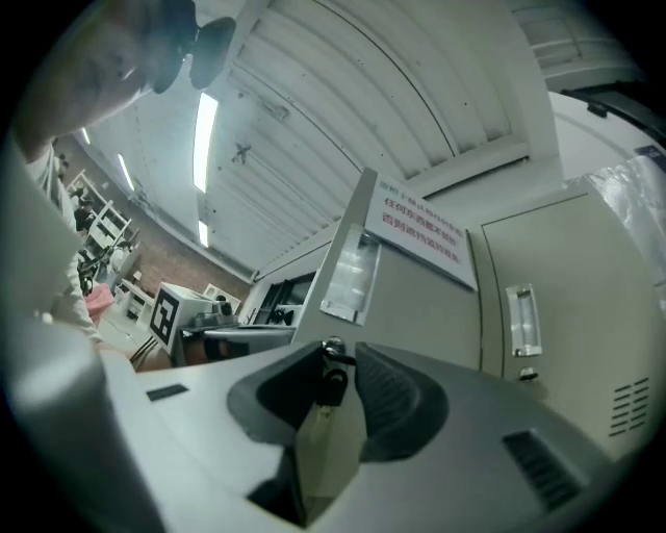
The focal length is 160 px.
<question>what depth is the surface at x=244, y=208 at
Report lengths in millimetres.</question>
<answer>2160mm</answer>
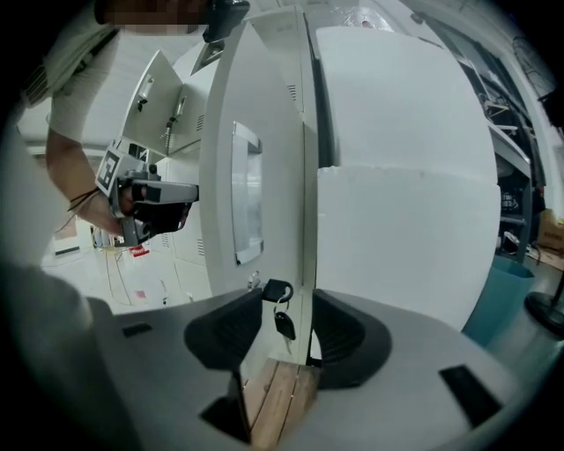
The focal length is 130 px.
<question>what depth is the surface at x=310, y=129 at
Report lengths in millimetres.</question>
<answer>275mm</answer>
